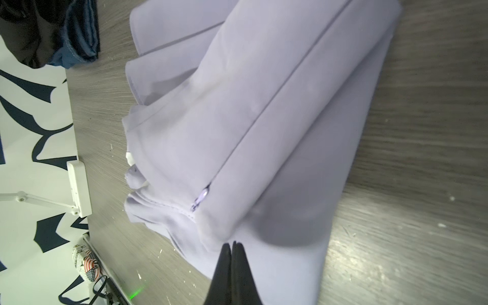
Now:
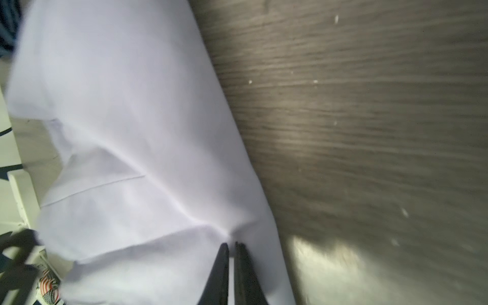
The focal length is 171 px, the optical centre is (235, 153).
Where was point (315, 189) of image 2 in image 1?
[364, 176]
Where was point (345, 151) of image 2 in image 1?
[395, 142]
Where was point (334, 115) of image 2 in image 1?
[386, 111]
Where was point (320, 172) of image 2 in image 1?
[370, 161]
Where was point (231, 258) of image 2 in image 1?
on the gripper
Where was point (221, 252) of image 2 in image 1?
on the gripper
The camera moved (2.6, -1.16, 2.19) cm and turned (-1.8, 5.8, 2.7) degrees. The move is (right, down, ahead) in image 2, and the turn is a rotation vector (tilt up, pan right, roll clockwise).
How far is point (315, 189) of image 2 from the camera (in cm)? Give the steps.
Match in image 1: (364, 176)
Lens distortion: small
Corrected for the turn = (364, 176) rotated by (1.8, -5.8, -2.7) degrees = (339, 164)
Disparity in y = 164 - 189 = -25 px
Pixels from centre = 164 - 153 = 11 px
Depth = (focal length × move down - pixels from centre × move ahead) / disparity = (171 × (-1.16) - 11 × 2.19) / (-25) = (-198.36 - 24.09) / (-25) = -222.45 / (-25) = 8.9 cm
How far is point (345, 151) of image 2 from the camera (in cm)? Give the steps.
Match in image 1: (395, 142)
Lens distortion: small
Corrected for the turn = (395, 142) rotated by (1.8, -5.8, -2.7) degrees = (365, 131)
Disparity in x = 365 - 345 = 20 px
Pixels from centre = 365 - 235 = 130 px
Depth = (focal length × move right - pixels from centre × move ahead) / disparity = (171 × 2.6 - 130 × 2.19) / 20 = (444.6 - 284.7) / 20 = 159.9 / 20 = 8.0 cm
